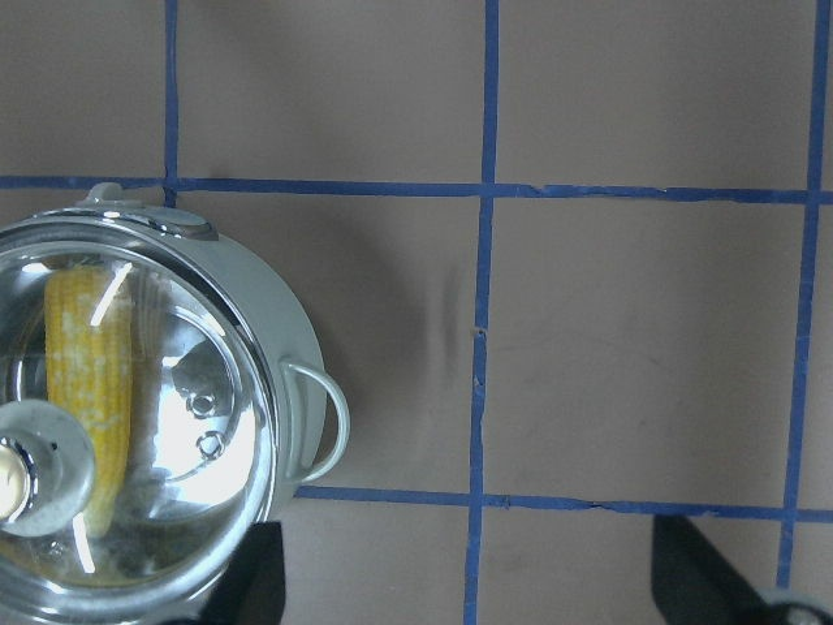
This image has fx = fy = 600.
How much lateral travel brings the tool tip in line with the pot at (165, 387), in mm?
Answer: left 191 mm
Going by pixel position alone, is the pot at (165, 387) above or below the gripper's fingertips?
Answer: above
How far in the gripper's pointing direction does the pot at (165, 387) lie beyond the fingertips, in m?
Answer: about 0.264 m
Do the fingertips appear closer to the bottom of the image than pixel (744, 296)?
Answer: yes
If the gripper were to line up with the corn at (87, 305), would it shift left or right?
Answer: left
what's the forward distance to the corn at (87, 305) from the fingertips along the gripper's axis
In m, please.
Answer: about 0.223 m
